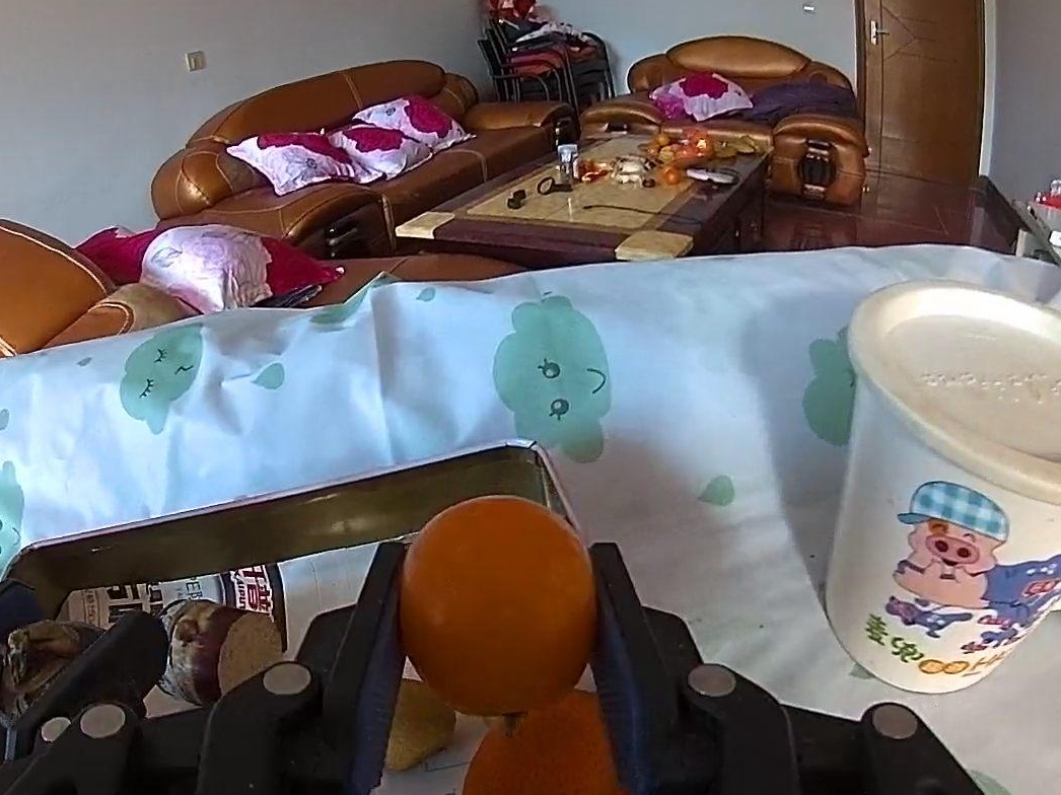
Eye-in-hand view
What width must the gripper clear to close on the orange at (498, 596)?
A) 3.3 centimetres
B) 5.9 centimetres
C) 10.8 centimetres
A

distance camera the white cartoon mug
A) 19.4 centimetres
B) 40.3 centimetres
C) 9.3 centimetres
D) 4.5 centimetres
C

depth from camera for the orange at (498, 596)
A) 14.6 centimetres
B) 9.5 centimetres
B

